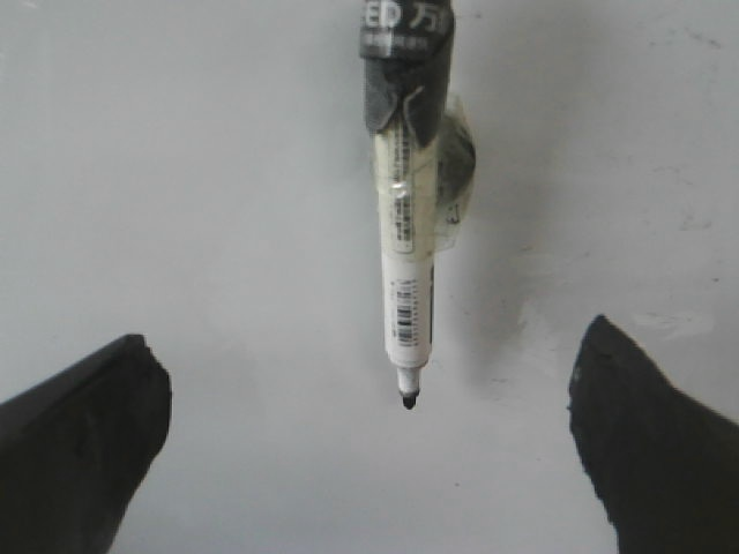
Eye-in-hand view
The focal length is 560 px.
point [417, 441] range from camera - 22.2 centimetres
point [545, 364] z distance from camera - 19.7 centimetres
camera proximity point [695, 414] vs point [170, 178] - point [695, 414]
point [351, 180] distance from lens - 17.2 centimetres
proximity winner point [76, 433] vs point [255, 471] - point [76, 433]
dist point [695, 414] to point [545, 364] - 12.2 centimetres
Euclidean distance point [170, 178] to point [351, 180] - 5.7 centimetres
